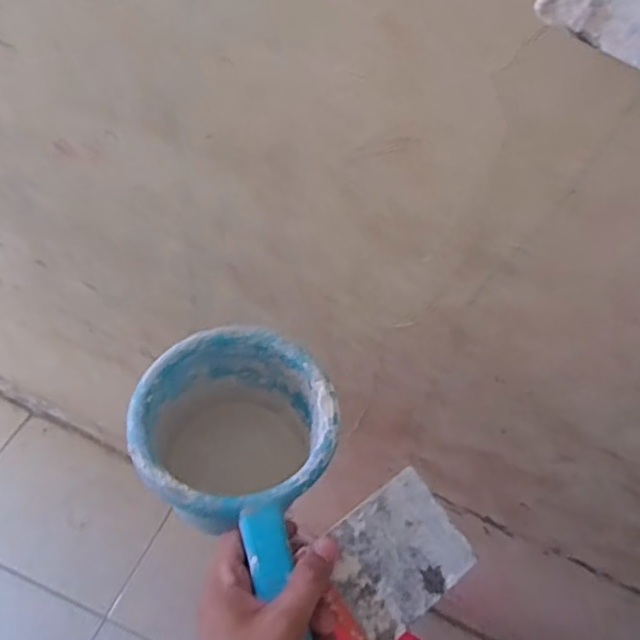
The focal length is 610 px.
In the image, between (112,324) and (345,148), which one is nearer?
(345,148)

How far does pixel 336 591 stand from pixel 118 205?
47.8 centimetres

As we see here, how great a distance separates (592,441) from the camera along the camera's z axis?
64.6 centimetres

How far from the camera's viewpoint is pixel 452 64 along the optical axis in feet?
1.273

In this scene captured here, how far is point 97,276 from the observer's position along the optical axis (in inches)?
33.59

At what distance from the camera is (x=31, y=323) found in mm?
1103

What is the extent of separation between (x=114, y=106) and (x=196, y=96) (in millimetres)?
104

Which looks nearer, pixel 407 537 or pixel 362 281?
pixel 407 537

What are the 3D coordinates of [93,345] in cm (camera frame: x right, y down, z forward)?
(-37.0, 4.1, 106.1)

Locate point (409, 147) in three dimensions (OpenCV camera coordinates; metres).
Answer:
(0.069, -0.130, 0.455)

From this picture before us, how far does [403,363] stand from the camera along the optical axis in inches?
26.93

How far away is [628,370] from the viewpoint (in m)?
0.535

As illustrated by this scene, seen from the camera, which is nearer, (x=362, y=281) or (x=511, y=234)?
(x=511, y=234)

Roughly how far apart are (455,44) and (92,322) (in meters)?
0.765

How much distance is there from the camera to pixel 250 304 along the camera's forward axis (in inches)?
28.93

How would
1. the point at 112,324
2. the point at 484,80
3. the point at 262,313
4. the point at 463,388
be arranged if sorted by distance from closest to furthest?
the point at 484,80 < the point at 463,388 < the point at 262,313 < the point at 112,324

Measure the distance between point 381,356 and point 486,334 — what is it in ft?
0.469

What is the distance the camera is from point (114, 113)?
22.78 inches

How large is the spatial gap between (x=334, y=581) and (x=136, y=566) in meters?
1.194

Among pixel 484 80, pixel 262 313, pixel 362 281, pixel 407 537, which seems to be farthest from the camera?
pixel 262 313

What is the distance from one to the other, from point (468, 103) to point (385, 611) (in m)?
0.341

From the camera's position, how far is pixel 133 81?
53.6cm

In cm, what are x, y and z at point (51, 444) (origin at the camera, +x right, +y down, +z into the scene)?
(-62.7, 29.2, 153.2)
